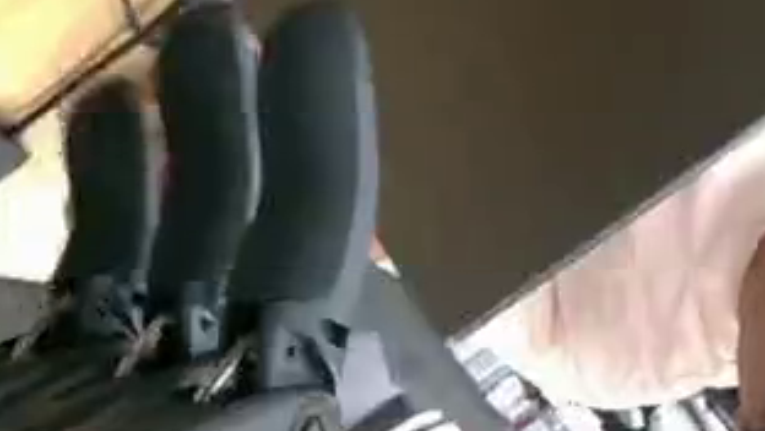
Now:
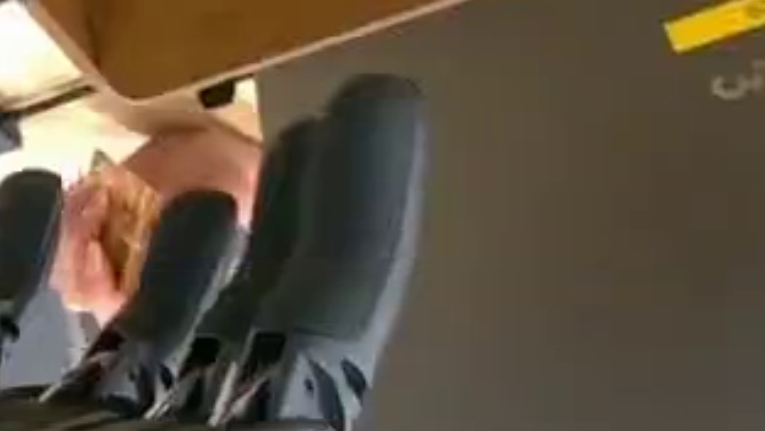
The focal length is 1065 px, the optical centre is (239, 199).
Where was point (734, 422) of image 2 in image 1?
[721, 79]
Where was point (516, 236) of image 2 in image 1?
[494, 22]
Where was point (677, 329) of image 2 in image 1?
[650, 33]
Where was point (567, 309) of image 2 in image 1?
[557, 56]
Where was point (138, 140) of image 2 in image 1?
hidden
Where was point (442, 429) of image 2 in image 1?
[491, 185]
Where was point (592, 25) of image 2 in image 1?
out of view
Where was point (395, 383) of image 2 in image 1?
[438, 169]
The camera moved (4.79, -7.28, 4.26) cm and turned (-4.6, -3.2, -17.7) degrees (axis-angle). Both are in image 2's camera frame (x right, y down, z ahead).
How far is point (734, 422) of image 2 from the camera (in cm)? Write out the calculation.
Match in image 1: (721, 79)
Lens distortion: small
Without the rotation = (721, 79) rotated by (4.6, 3.2, 17.7) degrees = (825, 156)
Shift in y = 156 - 422 = -266 px
Pixels from centre = 156 - 199 = -43 px
Depth = (focal length · move down - pixels from centre · move ahead) / shift = (1065 · (-7.28) - (-43) · 4.26) / (-266) = (-7753.2 - (-183.18)) / (-266) = -7570.02 / (-266) = 28.5 cm
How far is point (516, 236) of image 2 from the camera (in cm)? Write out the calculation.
Match in image 1: (494, 22)
Lens distortion: small
Without the rotation = (494, 22) rotated by (4.6, 3.2, 17.7) degrees = (618, 29)
Shift in y = 29 - 236 = -207 px
Pixels from centre = 29 - 199 = -170 px
Depth = (focal length · move down - pixels from centre · move ahead) / shift = (1065 · (-7.28) - (-170) · 4.26) / (-207) = (-7753.2 - (-724.2)) / (-207) = -7029 / (-207) = 34.0 cm
